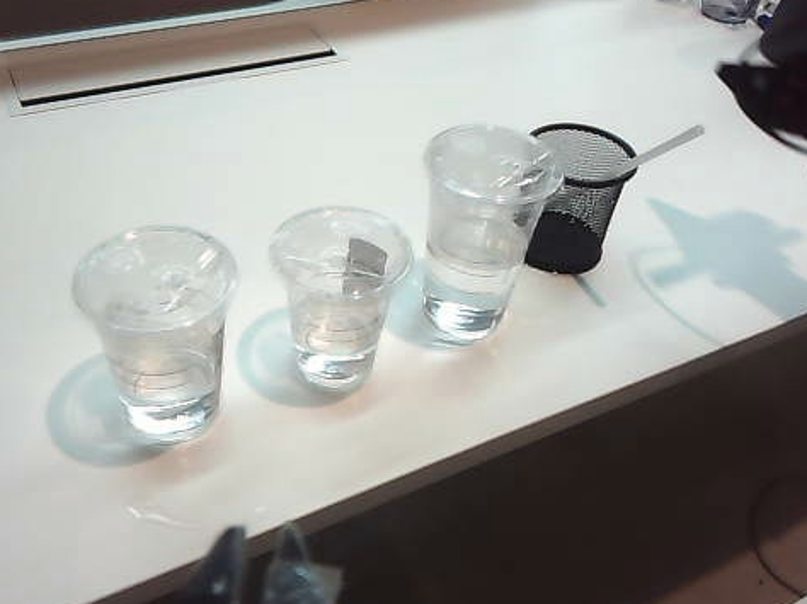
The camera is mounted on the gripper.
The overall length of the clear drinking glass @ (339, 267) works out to 122 mm.
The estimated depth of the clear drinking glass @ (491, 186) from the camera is 511 mm.
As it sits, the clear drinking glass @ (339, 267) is 112 mm tall.
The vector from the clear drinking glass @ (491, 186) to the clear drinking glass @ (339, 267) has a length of 114 mm.
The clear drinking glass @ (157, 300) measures 83 mm across.
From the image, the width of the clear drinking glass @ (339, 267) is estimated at 74 mm.
